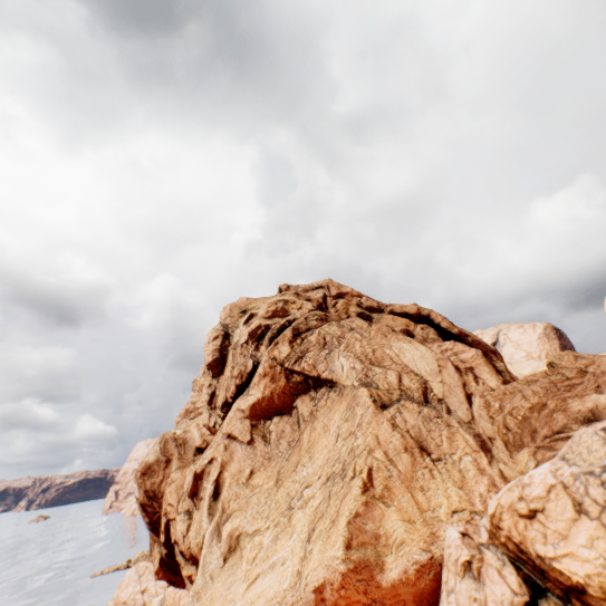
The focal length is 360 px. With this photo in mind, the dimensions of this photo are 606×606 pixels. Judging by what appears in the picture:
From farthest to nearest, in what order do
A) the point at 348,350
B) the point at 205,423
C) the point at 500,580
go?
the point at 205,423, the point at 348,350, the point at 500,580

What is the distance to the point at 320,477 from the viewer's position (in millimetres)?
20204

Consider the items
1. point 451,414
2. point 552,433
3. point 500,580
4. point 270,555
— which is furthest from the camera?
point 451,414

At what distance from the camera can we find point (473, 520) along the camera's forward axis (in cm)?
1800

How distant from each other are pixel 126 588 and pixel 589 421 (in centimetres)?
5440

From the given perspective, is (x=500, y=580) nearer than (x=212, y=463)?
Yes

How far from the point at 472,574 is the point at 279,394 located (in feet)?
45.5

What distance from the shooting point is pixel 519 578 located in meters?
14.5

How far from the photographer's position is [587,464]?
15.3m

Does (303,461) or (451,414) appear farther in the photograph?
(451,414)

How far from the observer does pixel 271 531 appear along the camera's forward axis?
18601 millimetres

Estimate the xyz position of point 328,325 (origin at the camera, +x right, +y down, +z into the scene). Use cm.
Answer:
(203, 191, 2919)

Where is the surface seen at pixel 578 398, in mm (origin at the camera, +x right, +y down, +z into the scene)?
(15031, 5302, 20177)

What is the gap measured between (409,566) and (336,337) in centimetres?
1475

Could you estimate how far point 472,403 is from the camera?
25.4 meters

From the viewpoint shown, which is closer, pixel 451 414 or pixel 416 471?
pixel 416 471

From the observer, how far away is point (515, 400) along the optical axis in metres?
23.9

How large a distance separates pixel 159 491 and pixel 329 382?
80.3 ft

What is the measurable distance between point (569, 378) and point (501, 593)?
14560mm

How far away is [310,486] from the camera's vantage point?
20068 millimetres

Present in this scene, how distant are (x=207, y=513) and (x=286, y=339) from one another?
1212cm

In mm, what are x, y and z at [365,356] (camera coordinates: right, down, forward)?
(4535, 4016, 26549)

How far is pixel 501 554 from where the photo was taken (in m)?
15.3
